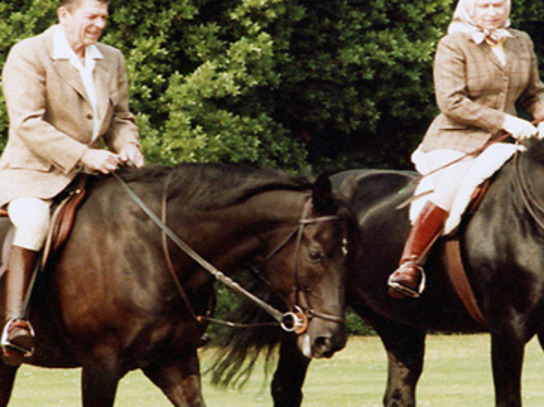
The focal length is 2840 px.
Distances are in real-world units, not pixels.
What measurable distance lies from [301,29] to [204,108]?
692 cm

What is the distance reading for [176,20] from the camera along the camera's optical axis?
4451cm

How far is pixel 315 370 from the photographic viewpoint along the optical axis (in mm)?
43067

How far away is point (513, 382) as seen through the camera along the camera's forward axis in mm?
16102

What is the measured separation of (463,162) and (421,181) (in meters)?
0.56

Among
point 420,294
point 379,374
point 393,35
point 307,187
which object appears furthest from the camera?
point 393,35

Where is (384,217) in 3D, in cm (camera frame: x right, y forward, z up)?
(73, 1839, -9)

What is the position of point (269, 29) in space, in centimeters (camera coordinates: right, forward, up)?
(-5, 4776, 293)

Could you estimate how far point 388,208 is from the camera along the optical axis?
1843cm

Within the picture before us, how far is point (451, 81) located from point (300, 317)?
446cm

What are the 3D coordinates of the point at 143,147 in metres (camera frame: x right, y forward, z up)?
(-1.87, 41.20, 0.81)

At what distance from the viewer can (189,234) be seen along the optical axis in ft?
45.6

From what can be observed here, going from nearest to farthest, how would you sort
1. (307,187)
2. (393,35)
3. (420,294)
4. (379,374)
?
(307,187) < (420,294) < (379,374) < (393,35)

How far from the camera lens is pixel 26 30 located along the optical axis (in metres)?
42.4

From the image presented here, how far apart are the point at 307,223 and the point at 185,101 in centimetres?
3015

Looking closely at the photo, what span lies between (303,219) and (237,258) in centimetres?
64

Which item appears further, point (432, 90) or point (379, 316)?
point (432, 90)

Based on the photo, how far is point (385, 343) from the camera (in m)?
18.3

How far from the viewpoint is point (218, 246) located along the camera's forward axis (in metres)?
13.8

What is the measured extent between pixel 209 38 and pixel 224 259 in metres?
31.0

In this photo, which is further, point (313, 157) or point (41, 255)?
point (313, 157)

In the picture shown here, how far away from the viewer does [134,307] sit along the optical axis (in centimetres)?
1377
